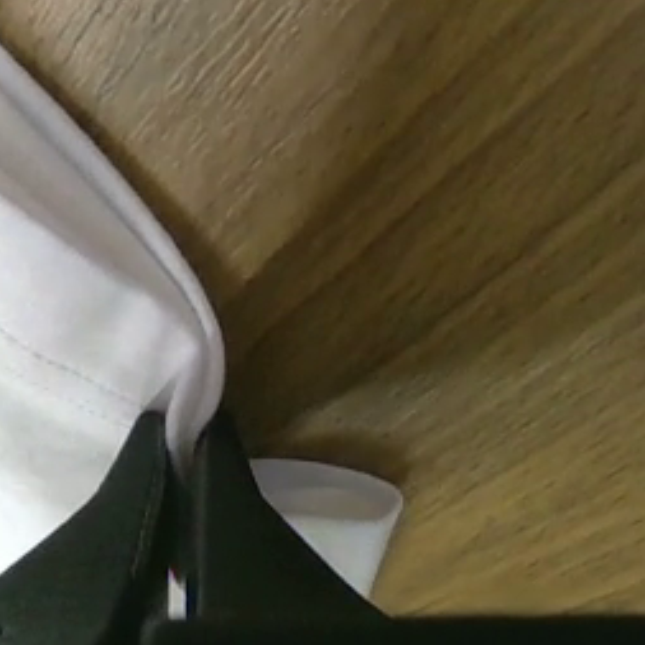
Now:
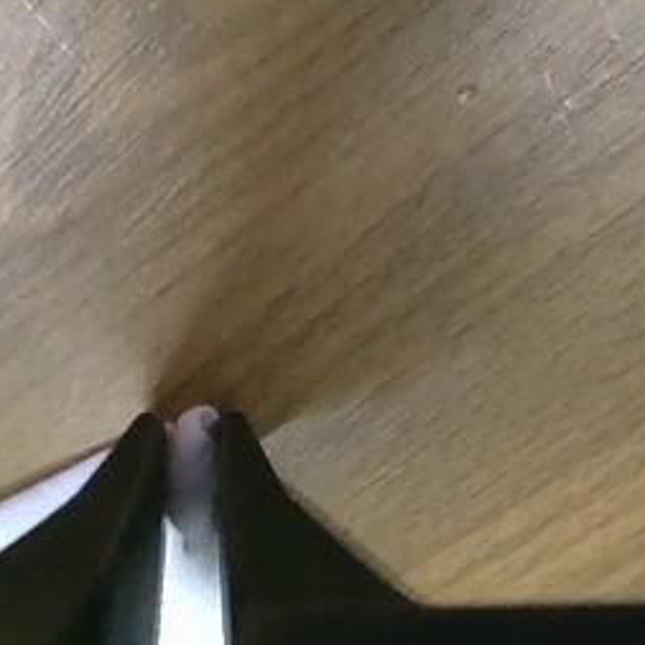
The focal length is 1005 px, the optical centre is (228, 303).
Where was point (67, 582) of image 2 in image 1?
on the gripper
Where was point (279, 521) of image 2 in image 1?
on the gripper
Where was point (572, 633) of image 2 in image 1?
on the gripper
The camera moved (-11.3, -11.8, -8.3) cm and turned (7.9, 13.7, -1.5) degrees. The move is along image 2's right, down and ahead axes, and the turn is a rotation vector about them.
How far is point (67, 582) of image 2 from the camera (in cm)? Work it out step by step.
Same point in image 1: it moves with the camera, so can't triangulate
Depth ≈ 8.6 cm
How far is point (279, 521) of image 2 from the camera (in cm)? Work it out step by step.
Same point in image 1: it moves with the camera, so can't triangulate
Depth ≈ 10.0 cm
